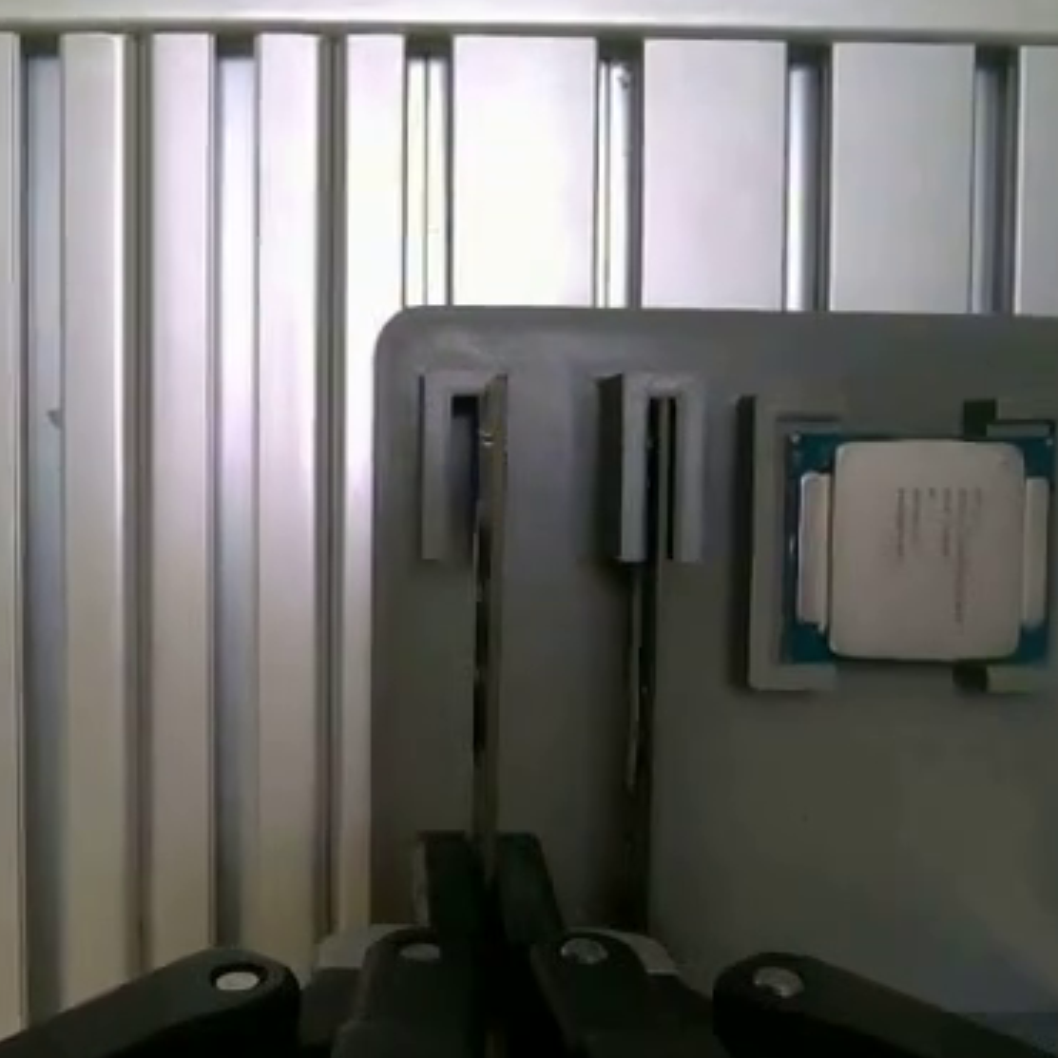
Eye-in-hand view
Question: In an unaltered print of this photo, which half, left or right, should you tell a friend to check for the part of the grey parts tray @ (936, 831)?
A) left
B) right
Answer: B)

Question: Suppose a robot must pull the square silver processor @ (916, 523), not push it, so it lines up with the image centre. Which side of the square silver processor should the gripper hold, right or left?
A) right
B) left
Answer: B)

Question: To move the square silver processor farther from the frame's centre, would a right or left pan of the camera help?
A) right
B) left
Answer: B)

